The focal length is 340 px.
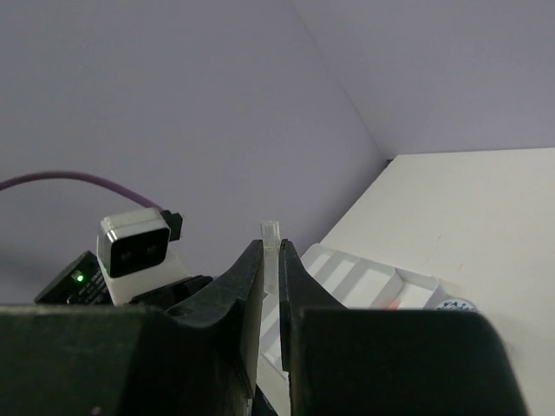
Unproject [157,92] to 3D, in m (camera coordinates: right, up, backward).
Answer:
(-0.263, 0.234, -0.698)

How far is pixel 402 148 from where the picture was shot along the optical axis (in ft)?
3.10

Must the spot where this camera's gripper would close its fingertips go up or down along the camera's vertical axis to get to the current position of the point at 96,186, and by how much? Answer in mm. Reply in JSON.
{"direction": "up", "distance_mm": 56}

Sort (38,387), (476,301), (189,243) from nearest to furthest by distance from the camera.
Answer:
(38,387)
(476,301)
(189,243)

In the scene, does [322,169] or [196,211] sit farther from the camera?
[322,169]

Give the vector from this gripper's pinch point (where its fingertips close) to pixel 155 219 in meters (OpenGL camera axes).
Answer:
(-0.087, 0.009, -0.094)

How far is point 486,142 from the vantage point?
0.74 m

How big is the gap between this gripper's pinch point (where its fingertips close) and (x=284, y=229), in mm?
726

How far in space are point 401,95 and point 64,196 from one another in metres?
0.76

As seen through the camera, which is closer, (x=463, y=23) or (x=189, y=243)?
(x=463, y=23)

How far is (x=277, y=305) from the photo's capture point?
0.08m

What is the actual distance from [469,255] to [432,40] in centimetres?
41.8

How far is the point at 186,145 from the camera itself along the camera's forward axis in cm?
73.6

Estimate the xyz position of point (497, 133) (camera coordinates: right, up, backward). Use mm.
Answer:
(445, 150, -706)

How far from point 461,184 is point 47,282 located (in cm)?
84.8

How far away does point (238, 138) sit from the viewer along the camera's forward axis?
795mm

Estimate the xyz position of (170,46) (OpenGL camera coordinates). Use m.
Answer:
(-0.239, 0.332, -0.703)

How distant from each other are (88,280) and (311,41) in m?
0.80

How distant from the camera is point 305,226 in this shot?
90.6 centimetres

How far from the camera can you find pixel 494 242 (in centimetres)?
56.1

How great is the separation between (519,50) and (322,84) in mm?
451

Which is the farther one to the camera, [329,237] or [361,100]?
[361,100]

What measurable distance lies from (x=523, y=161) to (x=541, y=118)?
0.280ft

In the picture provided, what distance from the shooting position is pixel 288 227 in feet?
2.89

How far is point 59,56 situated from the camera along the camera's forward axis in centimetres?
60.9

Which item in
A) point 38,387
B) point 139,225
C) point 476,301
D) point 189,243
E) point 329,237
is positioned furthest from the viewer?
point 329,237

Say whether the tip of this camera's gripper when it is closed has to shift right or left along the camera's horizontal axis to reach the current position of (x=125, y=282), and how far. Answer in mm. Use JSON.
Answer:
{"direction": "left", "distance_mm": 108}
